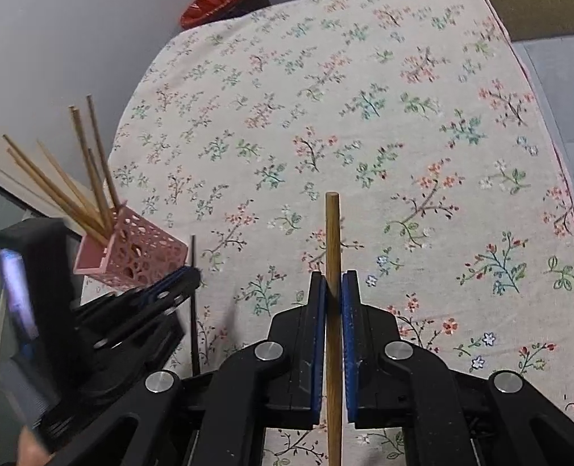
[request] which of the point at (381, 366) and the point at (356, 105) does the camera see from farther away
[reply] point at (356, 105)
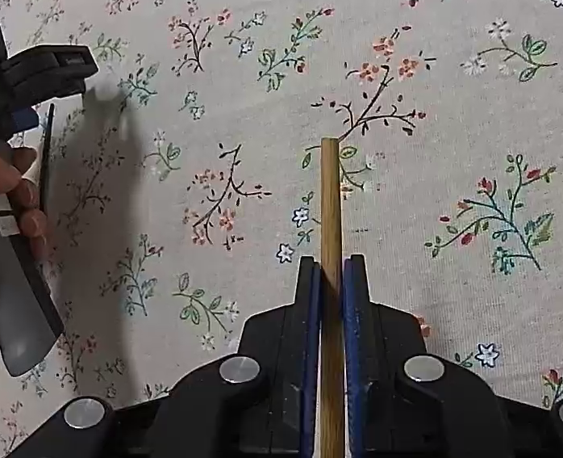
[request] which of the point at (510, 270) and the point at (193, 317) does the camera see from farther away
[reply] point at (193, 317)
